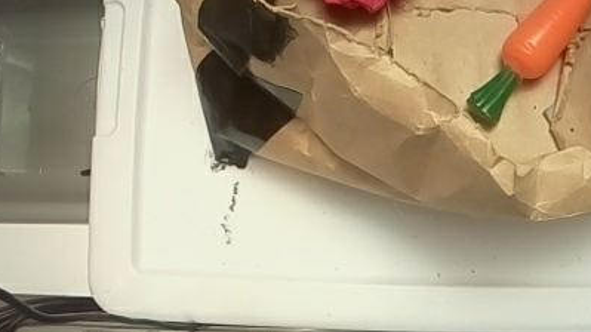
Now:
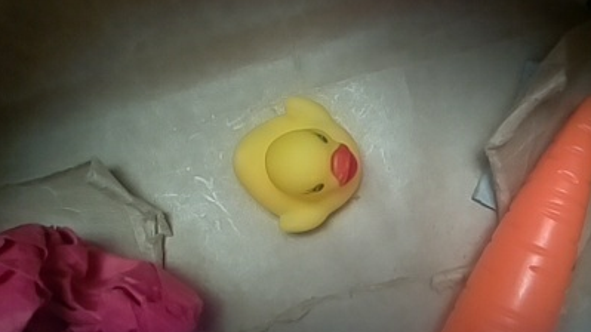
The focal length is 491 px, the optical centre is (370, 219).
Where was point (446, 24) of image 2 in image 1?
out of view
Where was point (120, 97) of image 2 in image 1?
out of view
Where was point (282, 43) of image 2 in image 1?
out of view
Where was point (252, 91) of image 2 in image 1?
out of view
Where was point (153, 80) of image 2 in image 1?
out of view
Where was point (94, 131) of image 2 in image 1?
out of view
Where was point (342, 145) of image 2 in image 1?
out of view
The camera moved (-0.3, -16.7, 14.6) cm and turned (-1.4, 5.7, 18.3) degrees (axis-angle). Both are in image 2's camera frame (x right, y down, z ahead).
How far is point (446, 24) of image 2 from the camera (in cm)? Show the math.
Match in image 1: out of view, so can't triangulate
Estimated depth ≈ 15.0 cm
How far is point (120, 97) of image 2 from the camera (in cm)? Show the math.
Match in image 1: out of view, so can't triangulate
Estimated depth ≈ 14.1 cm
